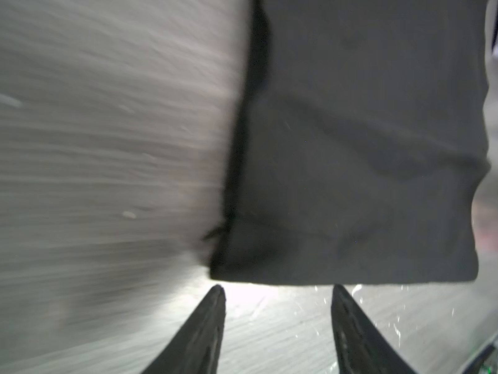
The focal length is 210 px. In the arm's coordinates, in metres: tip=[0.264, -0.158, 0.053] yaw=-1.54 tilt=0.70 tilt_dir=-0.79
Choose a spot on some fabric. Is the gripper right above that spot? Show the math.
Fabric: pixel (358, 168)
Going straight down, the gripper lands at: (237, 266)
Gap right in the image ≈ 0.089 m
Gap up in the image ≈ 0.058 m
Image right, in the arm's axes = (cos(yaw), sin(yaw)) = (cos(-1.54), sin(-1.54)) = (0.031, -1.000)
Image up, in the arm's axes = (-sin(yaw), cos(yaw)) = (1.000, 0.031)
Move = gap right · image right + gap up · image up = 0.089 · (0.031, -1.000) + 0.058 · (1.000, 0.031) = (0.061, -0.087) m
New position = tip + move = (0.264, -0.158) + (0.061, -0.087) = (0.325, -0.245) m
Length of the move = √(0.061² + (-0.087)²) = 0.106 m
Lined up (within 0.02 m)? 0.106 ≥ 0.02, so no
